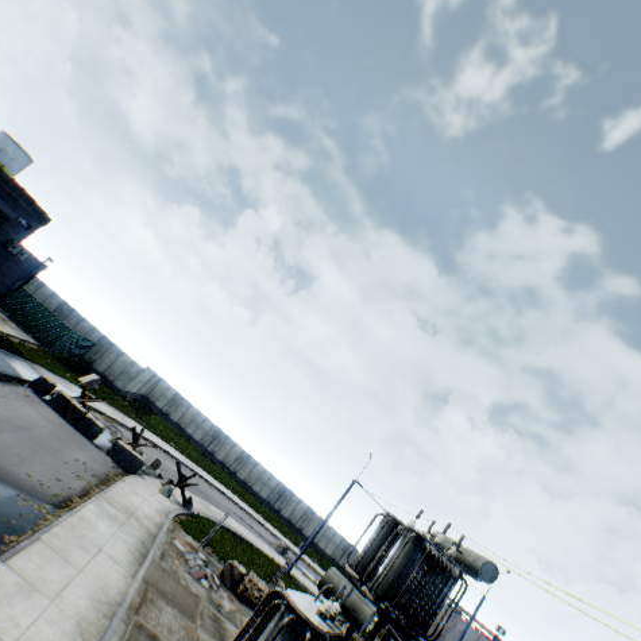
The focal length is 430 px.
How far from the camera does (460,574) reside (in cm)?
1574

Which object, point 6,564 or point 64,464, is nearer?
point 6,564

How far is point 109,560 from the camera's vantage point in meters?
12.6

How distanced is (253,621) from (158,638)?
2.39 m

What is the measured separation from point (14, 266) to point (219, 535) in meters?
20.5

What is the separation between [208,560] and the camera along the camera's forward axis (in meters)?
19.2

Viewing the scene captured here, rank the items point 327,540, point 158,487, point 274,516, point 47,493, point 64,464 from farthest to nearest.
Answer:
point 327,540, point 274,516, point 158,487, point 64,464, point 47,493

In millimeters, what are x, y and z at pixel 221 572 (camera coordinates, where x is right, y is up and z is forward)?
(-4190, -10808, 18234)

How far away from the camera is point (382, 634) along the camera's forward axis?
1323 centimetres

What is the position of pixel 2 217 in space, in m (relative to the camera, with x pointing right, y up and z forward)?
(-16.88, 5.37, 23.48)

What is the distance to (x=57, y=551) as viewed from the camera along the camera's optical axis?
11051mm

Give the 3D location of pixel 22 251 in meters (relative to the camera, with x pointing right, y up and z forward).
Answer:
(-17.61, 3.99, 26.08)

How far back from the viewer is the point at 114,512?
1604 cm

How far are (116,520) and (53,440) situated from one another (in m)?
5.41

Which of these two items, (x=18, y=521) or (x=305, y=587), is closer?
(x=18, y=521)

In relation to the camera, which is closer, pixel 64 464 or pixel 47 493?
pixel 47 493

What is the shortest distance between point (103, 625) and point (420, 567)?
1049 centimetres

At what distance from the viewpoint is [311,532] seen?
53.7 m

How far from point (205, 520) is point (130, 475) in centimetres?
525

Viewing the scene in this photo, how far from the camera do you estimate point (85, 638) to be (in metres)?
8.98

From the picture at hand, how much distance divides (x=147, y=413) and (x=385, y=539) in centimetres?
3418

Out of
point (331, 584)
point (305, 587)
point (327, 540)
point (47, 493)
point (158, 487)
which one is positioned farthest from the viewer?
point (327, 540)

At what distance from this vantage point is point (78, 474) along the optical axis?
17.4 m
